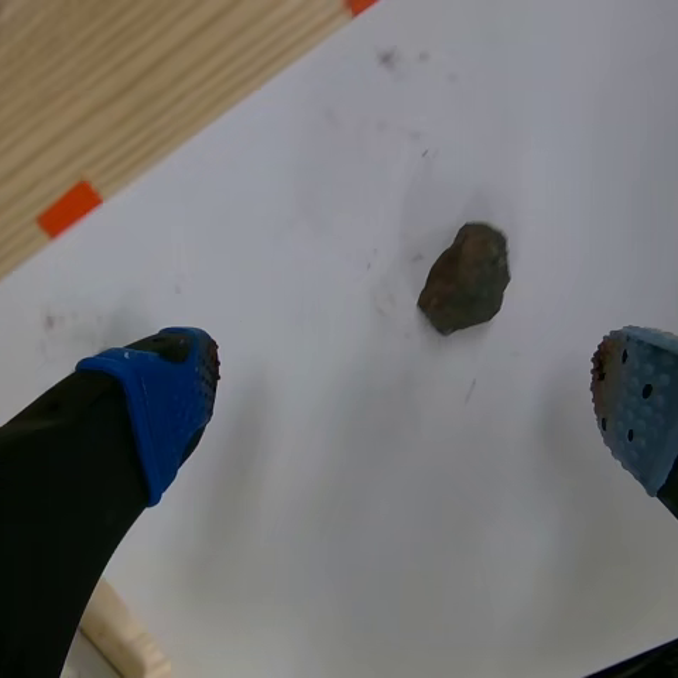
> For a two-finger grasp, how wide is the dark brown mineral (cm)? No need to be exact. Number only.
2
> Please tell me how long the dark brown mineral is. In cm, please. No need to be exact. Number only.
3
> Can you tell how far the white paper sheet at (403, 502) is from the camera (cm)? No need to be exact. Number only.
17
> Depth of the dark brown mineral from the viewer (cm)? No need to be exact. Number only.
13
